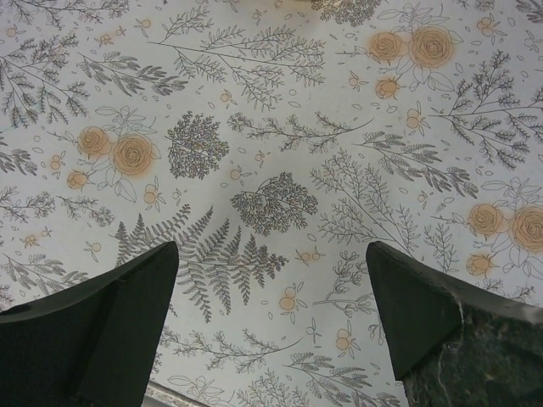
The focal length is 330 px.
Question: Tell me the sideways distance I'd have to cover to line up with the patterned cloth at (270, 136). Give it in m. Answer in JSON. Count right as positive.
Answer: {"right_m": -0.004}

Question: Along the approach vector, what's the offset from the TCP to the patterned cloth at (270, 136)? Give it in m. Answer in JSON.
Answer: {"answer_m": 0.159}

